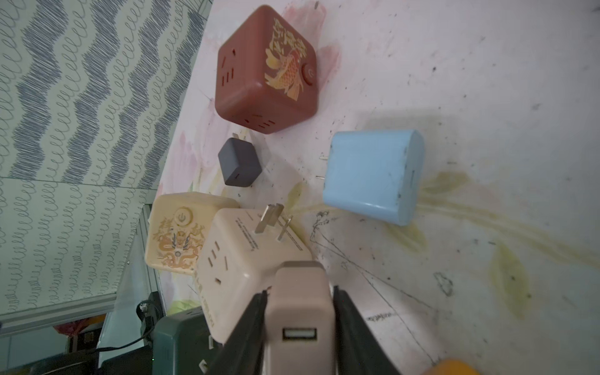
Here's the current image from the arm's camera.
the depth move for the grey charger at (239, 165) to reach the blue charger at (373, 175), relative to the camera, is closer
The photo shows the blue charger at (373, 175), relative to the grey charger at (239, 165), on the right.
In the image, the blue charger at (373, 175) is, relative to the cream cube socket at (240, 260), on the right.
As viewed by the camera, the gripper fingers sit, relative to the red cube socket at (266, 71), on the right.
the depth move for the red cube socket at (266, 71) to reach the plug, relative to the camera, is closer
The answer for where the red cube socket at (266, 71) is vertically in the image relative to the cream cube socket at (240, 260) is up.
